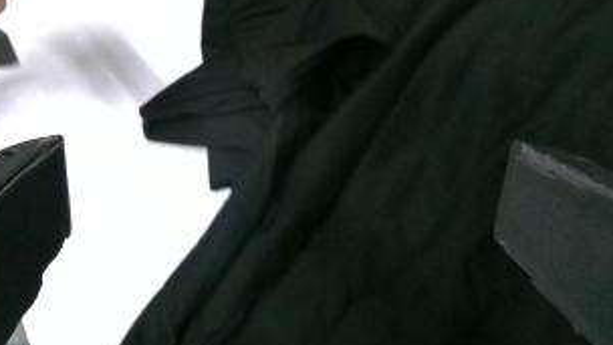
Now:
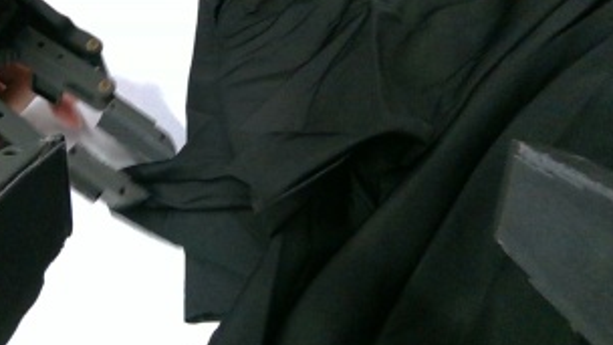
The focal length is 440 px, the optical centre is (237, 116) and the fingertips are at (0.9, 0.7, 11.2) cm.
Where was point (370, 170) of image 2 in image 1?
[345, 72]
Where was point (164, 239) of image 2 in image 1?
[188, 145]
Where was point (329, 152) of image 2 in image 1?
[315, 49]
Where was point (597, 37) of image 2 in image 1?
out of view
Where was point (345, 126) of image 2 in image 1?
[325, 33]
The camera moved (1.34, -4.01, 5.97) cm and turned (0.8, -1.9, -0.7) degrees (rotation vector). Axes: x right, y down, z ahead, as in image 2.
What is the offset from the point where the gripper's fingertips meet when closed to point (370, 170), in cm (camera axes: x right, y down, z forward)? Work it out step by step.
Same point in image 1: (345, 72)
Lens distortion: small
Corrected for the turn = (345, 72) rotated by (-0.8, 1.9, 0.7) degrees = (361, 79)
Parallax in y = 79 − 170 = -91 px
Pixels from centre = 79 − 116 = -37 px
Depth = (focal length × move down − pixels from centre × move ahead) ÷ parallax = (440 × (-4.01) − (-37) × 5.97) ÷ (-91) = (-1764.4 − (-220.89)) ÷ (-91) = -1543.51 ÷ (-91) = 17.0 cm
Right of the camera = (x − centre x) × depth ÷ focal length = (370 − 237) × 17.0 ÷ 440 = 5.1 cm
Down from the camera = (y − centre y) × depth ÷ focal length = (170 − 116) × 17.0 ÷ 440 = 2.1 cm
From the fingertips = (right, down, depth) − fingertips = (5.1, 2.1, 17.0) − (0.9, 0.7, 11.2) = (4.2, 1.4, 5.8) cm
Between the fingers? no
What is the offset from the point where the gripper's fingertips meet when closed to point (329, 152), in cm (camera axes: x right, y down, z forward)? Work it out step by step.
Same point in image 1: (315, 49)
Lens distortion: small
Corrected for the turn = (315, 49) rotated by (-0.8, 1.9, 0.7) degrees = (331, 56)
Parallax in y = 56 − 152 = -96 px
Pixels from centre = 56 − 116 = -60 px
Depth = (focal length × move down − pixels from centre × move ahead) ÷ parallax = (440 × (-4.01) − (-60) × 5.97) ÷ (-96) = (-1764.4 − (-358.2)) ÷ (-96) = -1406.2 ÷ (-96) = 14.6 cm
Right of the camera = (x − centre x) × depth ÷ focal length = (329 − 237) × 14.6 ÷ 440 = 3.1 cm
Down from the camera = (y − centre y) × depth ÷ focal length = (152 − 116) × 14.6 ÷ 440 = 1.2 cm
From the fingertips = (right, down, depth) − fingertips = (3.1, 1.2, 14.6) − (0.9, 0.7, 11.2) = (2.2, 0.5, 3.4) cm
Between the fingers? no
